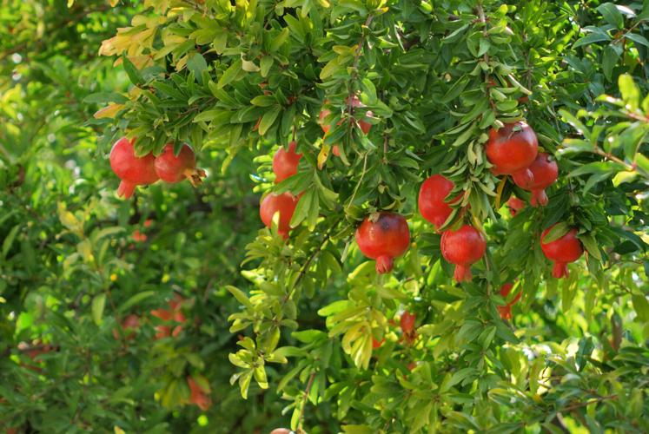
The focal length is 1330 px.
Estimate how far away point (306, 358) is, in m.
2.707
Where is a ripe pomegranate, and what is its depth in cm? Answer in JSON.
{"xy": [513, 150], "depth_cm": 193.5}
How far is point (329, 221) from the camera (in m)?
2.463
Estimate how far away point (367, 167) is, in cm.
214.8
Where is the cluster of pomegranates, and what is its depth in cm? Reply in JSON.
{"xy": [152, 167], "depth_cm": 221.9}
